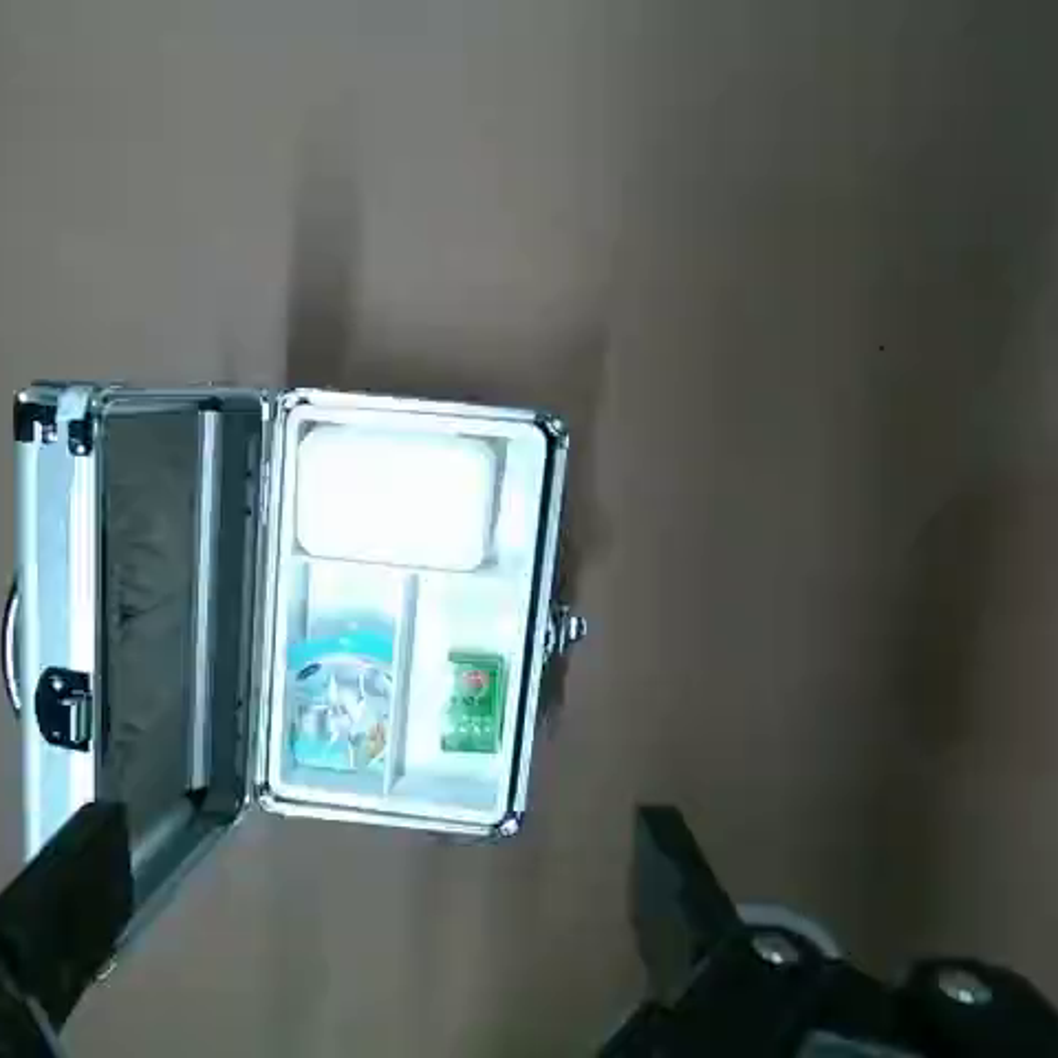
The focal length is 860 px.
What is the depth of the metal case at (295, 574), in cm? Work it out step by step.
Physical size: about 25.2 cm
Opposite edges: (288, 814), (301, 391)
Size in the image = sqrt((301 - 288)^2 + (814 - 391)^2) = 423 px
Distance = focal length * physical size / size in the image = 860 * 25.2 / 423 = 51.2 cm
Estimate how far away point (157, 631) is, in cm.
43.1
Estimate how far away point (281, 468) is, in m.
0.476
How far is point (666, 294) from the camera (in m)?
0.561
